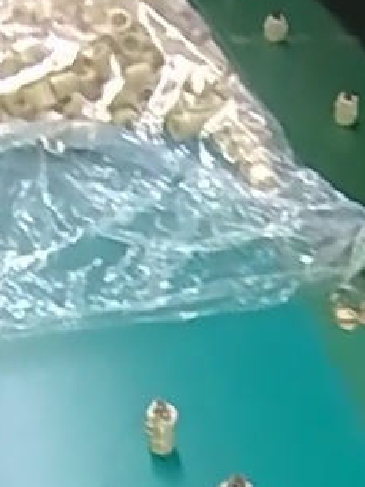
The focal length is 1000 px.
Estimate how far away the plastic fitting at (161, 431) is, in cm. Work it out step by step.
Opposite edges: (163, 399), (157, 456)
Actual span: about 2.8 cm
Apparent span = sqrt((163 - 157)^2 + (456 - 399)^2) = 57 px
Depth = focal length * actual span / apparent span = 1000 * 2.8 / 57 = 49.1 cm
